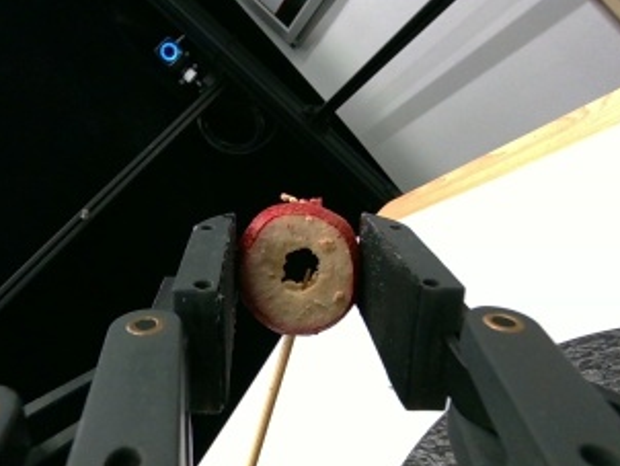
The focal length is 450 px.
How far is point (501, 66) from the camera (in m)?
1.387
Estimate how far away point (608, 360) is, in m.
0.172
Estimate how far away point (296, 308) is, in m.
0.093
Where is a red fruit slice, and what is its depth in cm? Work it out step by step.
Pixel: (300, 235)
Opposite edges: (298, 202), (298, 333)
Size in the image = 333 - 202 = 131 px
True size: about 2.8 cm
Distance from the camera = focal length * true size / size in the image = 450 * 2.8 / 131 = 9.6 cm
